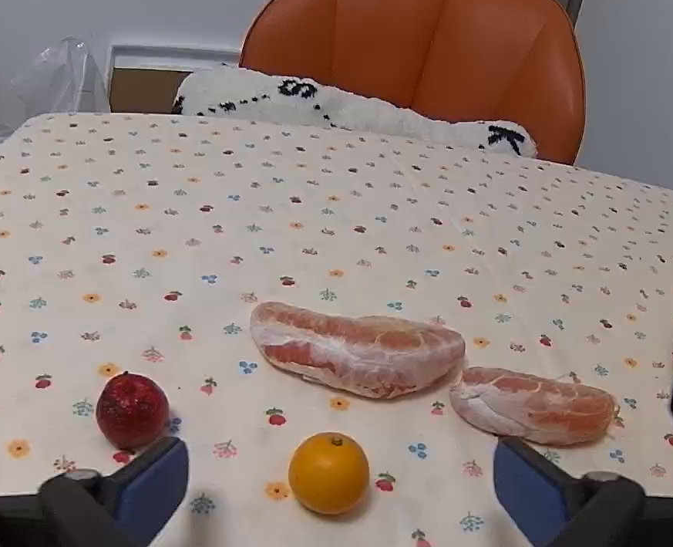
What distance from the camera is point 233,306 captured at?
0.250 m

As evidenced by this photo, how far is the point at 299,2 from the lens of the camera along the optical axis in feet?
2.439

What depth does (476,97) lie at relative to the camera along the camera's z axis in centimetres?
75.7

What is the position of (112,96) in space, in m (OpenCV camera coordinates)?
(-0.626, -0.504, 1.477)

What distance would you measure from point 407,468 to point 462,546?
0.035m

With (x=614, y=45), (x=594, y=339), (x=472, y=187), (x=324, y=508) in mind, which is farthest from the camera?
(x=614, y=45)

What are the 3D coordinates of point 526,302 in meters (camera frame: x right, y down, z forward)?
(0.101, 0.014, 0.295)

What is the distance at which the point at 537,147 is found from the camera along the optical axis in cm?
69.5

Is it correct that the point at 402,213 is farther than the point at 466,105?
No

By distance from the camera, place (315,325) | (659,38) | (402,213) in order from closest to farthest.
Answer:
(315,325) → (402,213) → (659,38)

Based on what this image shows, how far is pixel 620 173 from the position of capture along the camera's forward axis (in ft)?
4.583

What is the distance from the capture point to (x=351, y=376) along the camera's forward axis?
21.0cm

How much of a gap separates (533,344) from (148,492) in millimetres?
202

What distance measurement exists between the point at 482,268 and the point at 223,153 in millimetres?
193

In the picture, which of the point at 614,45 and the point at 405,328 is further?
the point at 614,45

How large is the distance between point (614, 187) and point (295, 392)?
1.394 feet

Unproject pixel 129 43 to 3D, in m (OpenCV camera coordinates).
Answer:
(-0.590, -0.665, 1.482)

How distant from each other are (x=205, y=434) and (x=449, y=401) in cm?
9.5

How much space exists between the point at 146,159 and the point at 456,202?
0.212 meters

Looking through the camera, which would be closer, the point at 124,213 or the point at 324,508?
the point at 324,508

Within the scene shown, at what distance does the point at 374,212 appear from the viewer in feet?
1.152

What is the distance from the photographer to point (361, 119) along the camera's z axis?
0.705m

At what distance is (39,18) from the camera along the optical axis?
1.379 metres
